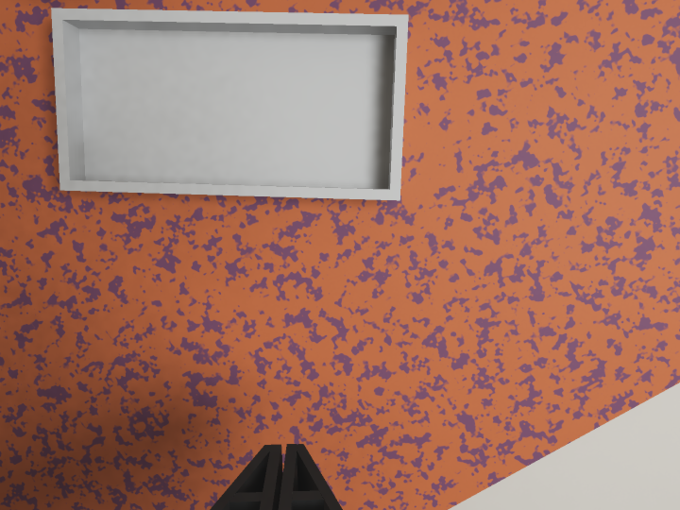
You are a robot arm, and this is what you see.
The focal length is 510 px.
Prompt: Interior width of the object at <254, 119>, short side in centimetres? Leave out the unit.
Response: 4

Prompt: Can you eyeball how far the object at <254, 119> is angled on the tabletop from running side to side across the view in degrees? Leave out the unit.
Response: 2

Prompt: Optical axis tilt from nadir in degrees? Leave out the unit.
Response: 8

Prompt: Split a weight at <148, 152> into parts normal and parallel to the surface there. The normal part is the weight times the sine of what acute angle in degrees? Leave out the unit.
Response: 90

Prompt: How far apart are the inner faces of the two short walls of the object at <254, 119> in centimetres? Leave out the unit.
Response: 9

